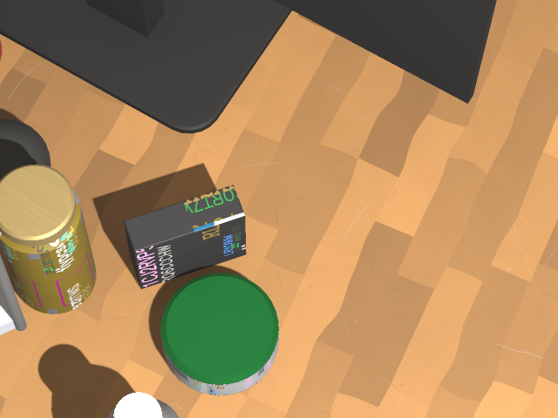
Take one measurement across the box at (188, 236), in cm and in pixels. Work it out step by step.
Physical size ≈ 8.5 cm
Endpoints: (130, 255), (244, 218)
Size in the image = √((244 - 130)² + (255 - 218)²) = 120 px
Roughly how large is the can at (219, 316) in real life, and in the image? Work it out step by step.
Physical size ≈ 8.8 cm
Endpoints: (219, 273), (219, 394)
Size in the image = 394 - 273 = 121 px
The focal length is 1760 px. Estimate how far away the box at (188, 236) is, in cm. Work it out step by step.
Depth = focal length × physical size / size in the image = 1760 × 8.5 / 120 = 124.7 cm
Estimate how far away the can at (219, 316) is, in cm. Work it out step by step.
Depth = focal length × physical size / size in the image = 1760 × 8.8 / 121 = 128.0 cm
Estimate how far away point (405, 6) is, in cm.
117.0
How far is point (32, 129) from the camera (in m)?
1.306
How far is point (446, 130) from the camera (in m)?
1.361
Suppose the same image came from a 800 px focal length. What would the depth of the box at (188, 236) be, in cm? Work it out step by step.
Depth = focal length × physical size / size in the image = 800 × 8.5 / 120 = 56.7 cm
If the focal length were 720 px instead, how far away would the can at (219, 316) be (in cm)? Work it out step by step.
Depth = focal length × physical size / size in the image = 720 × 8.8 / 121 = 52.4 cm
